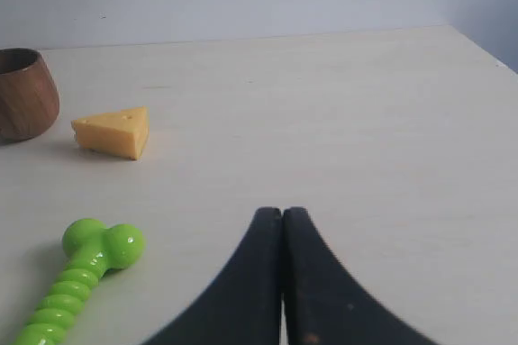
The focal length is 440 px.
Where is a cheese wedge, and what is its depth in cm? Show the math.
Pixel: (113, 131)
Endpoints: (77, 142), (149, 131)
Size in the image = √((149 − 77)² + (142 − 131)²) = 73 px
True size ≈ 7.0 cm
Depth = focal length × true size / size in the image = 440 × 7.0 / 73 = 42.2 cm
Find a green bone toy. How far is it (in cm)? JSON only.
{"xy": [77, 274], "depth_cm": 28.8}
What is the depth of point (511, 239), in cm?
34.7
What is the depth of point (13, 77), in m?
0.41
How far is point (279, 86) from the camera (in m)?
0.55
